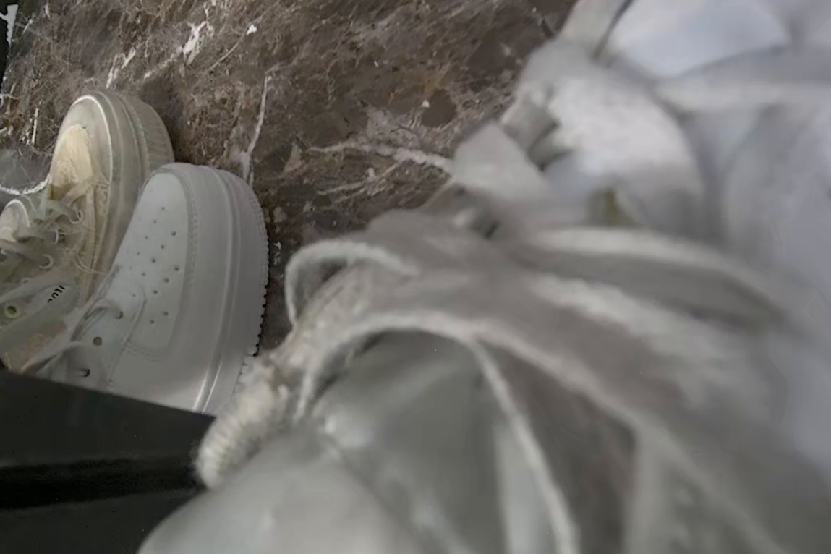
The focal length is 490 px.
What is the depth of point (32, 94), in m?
0.523
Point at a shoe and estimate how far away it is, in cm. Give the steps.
Location: (161, 343)
Edge pixels: (114, 262), (254, 354)
Apparent size = sqrt((254 - 114)^2 + (354 - 262)^2) = 168 px
True size ≈ 7.7 cm
Depth = focal length * true size / apparent size = 490 * 7.7 / 168 = 22.5 cm
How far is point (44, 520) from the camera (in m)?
0.069
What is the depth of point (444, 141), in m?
0.210
